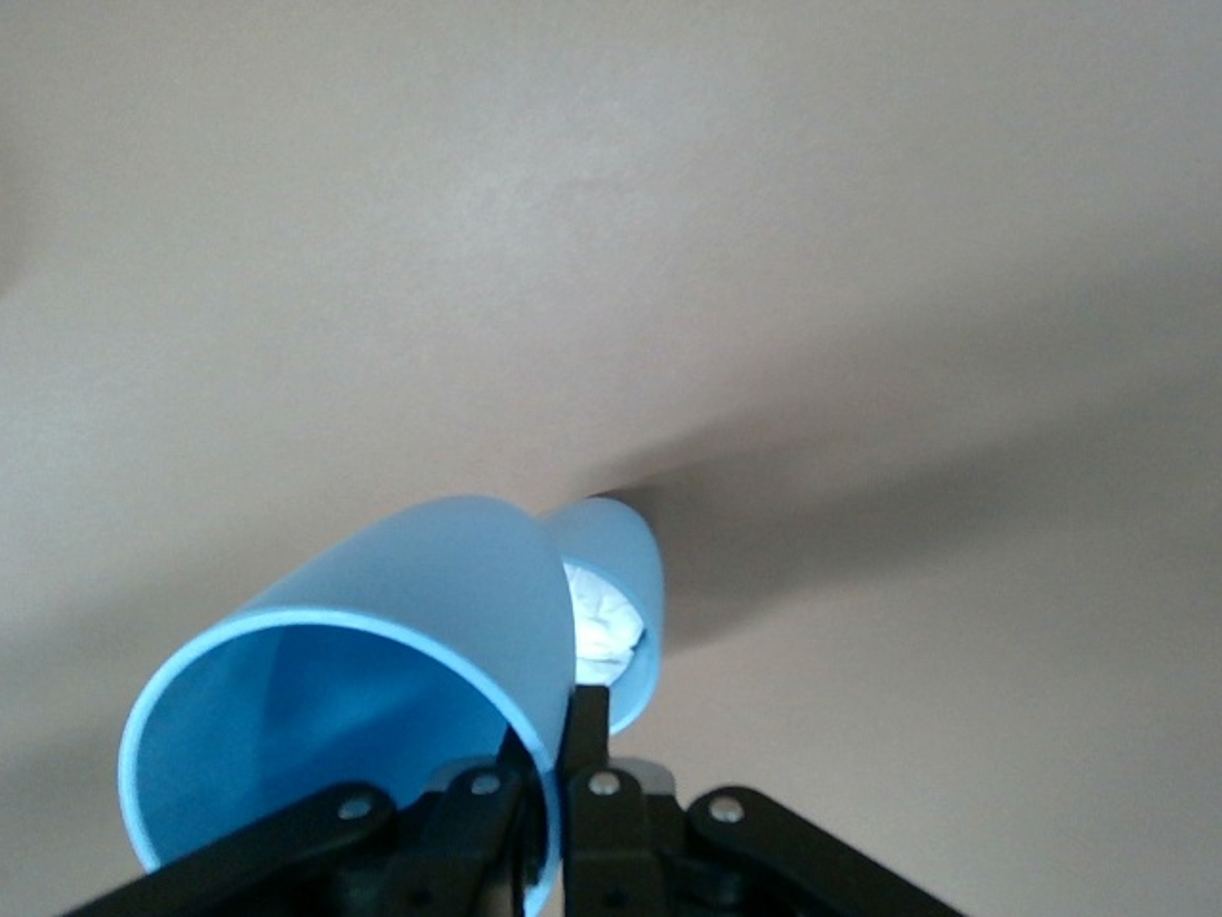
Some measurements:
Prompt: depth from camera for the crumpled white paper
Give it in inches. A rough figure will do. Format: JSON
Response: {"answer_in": 11}

